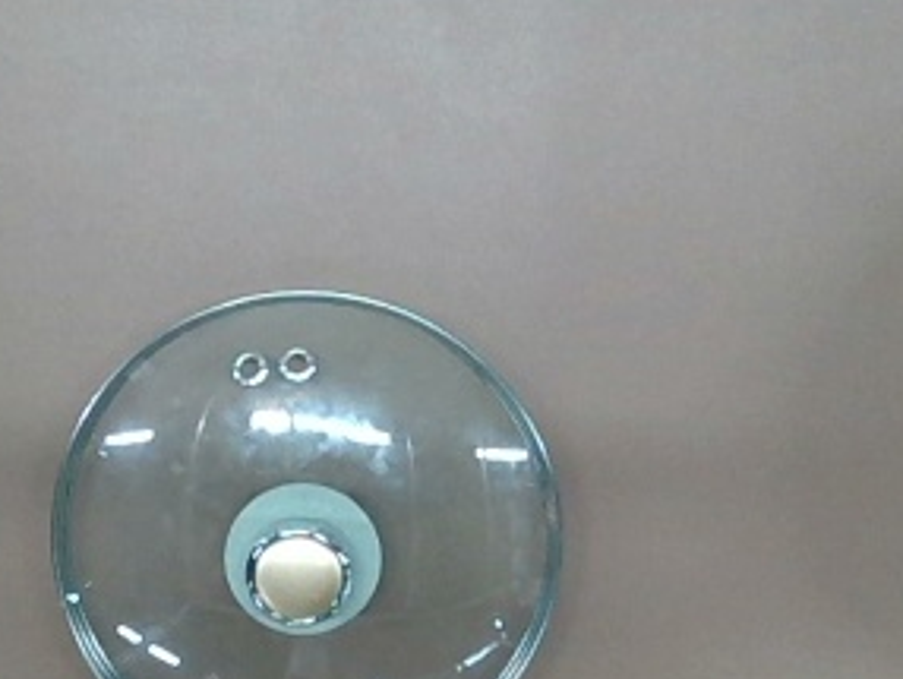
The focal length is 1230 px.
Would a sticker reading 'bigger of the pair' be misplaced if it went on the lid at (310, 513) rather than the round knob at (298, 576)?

no

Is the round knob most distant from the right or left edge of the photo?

right

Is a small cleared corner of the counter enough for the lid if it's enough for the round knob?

no

